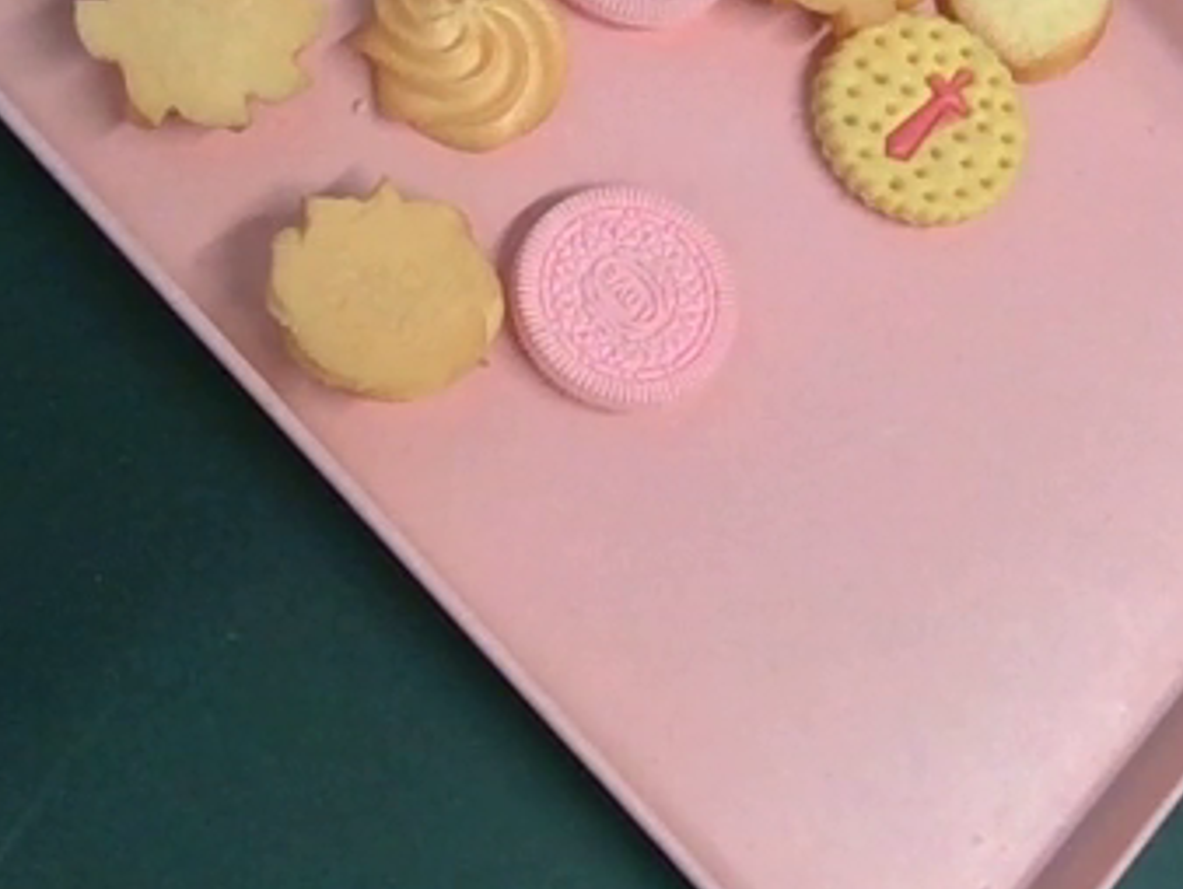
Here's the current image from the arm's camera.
Q1. Please state how far the pink tray at (901, 596) has to travel left/right, up/down and forward/back, in directions relative to the camera, to get to the round orange cookie at (922, 117).
A1. Right: 0.8 cm, then up: 9.8 cm, then forward: 2.4 cm

Q2. Estimate the width of the round orange cookie: is it above 2.2 cm? Yes or no?
A2. Yes

